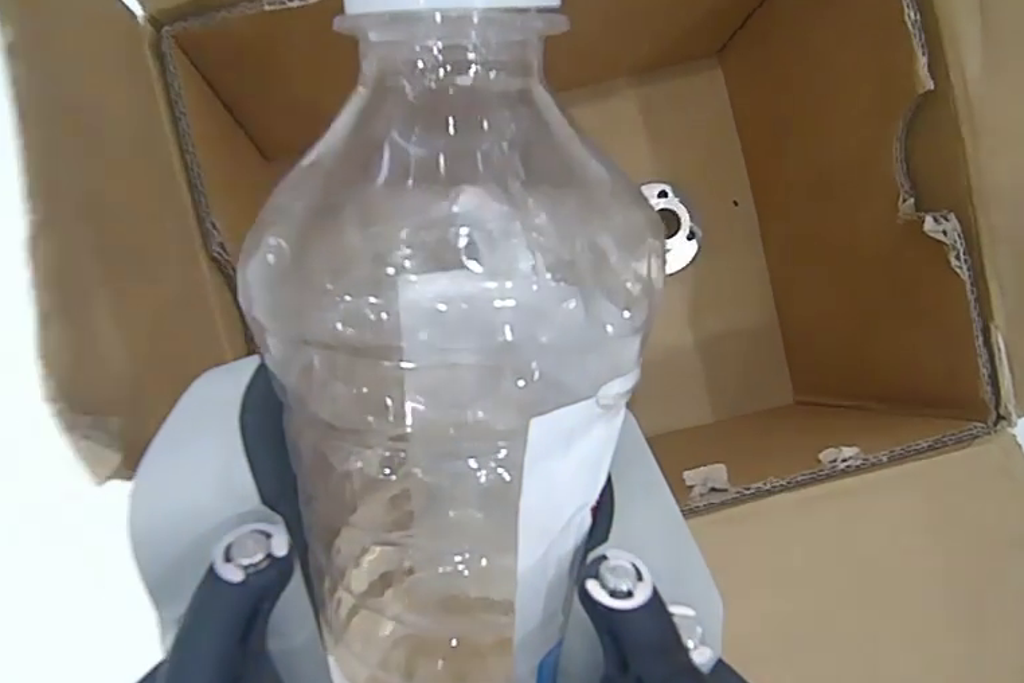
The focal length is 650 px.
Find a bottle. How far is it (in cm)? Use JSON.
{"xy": [449, 285], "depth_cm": 8.0}
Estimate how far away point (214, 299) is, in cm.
24.9
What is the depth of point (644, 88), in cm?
39.4
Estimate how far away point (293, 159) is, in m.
0.386
